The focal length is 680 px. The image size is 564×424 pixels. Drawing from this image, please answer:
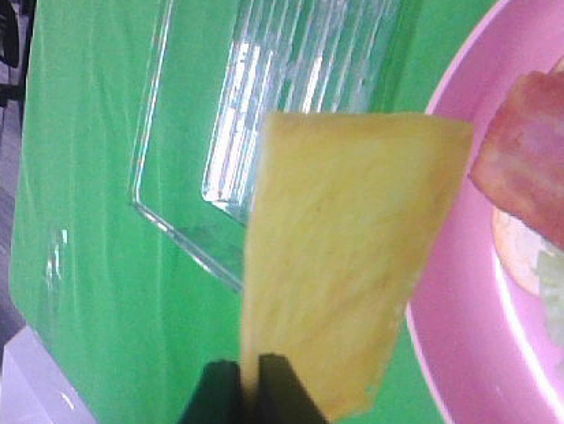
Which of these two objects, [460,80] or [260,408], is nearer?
[260,408]

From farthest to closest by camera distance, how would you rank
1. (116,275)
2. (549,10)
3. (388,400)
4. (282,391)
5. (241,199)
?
1. (116,275)
2. (241,199)
3. (388,400)
4. (549,10)
5. (282,391)

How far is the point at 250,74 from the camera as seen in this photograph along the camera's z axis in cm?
39.3

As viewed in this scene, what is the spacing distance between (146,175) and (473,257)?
11.05 inches

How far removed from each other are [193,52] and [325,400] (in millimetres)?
330

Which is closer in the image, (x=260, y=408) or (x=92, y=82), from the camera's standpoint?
(x=260, y=408)

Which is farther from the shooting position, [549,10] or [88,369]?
[88,369]

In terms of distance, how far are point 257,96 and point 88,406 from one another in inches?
12.78

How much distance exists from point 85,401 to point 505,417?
0.412 m

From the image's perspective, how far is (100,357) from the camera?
0.543 metres

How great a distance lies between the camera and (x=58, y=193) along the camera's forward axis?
607 millimetres

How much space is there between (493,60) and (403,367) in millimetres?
136

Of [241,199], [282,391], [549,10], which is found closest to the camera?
[282,391]

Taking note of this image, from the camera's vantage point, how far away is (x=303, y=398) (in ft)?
0.328

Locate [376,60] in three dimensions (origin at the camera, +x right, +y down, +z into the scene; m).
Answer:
(0.043, -0.070, 0.323)

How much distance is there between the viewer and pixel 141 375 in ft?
1.613

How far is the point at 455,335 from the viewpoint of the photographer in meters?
0.258

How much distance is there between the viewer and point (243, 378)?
11.4 cm

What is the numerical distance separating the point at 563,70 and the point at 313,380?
14.4 cm

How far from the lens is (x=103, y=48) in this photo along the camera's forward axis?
21.14 inches

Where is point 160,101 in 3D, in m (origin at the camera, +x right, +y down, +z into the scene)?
(-0.084, -0.076, 0.469)

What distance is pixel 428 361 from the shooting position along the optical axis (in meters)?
0.255

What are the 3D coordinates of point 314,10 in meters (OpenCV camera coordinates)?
(0.016, -0.102, 0.353)
